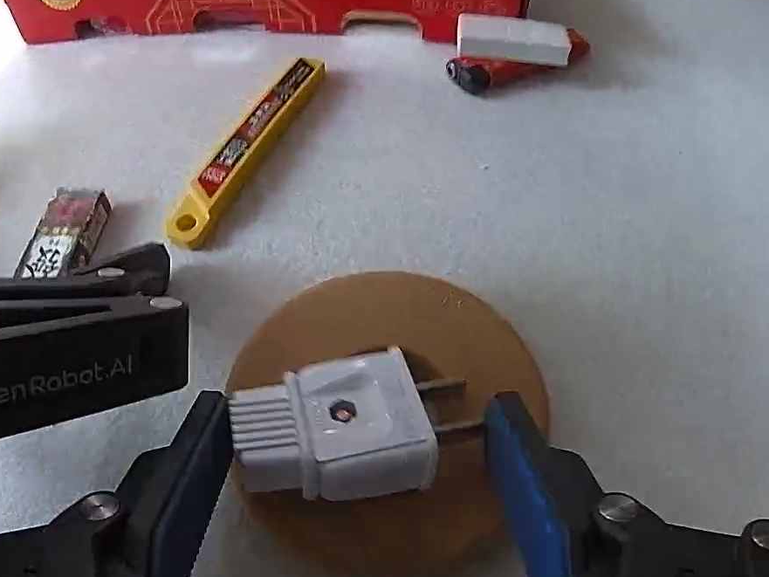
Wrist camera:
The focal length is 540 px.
<question>The white plug and the round brown disc: which of them is farther from the lens?</question>
<answer>Ranking the white plug and the round brown disc by depth, the farther comes out as the round brown disc.</answer>
<question>To pick up the white plug, how wide is it across?</question>
<answer>The estimated width of the white plug is 1.6 inches.</answer>
